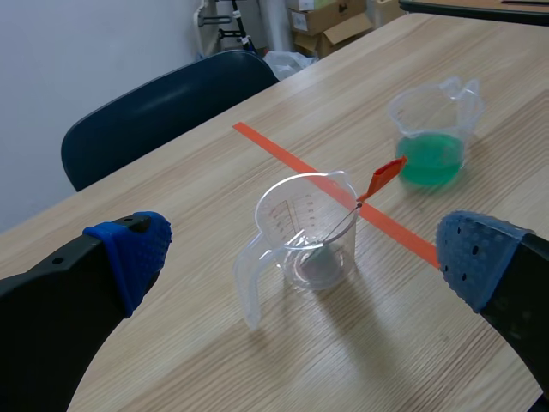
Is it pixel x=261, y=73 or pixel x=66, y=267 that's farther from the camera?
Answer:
Pixel x=261, y=73, I'd say.
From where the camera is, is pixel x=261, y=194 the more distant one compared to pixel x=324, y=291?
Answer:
Yep.
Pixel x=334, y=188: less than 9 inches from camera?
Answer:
Nope.
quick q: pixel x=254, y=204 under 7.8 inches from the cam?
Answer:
Nope.
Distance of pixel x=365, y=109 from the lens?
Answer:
About 21.3 inches.
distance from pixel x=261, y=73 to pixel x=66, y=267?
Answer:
I get 26.6 inches.
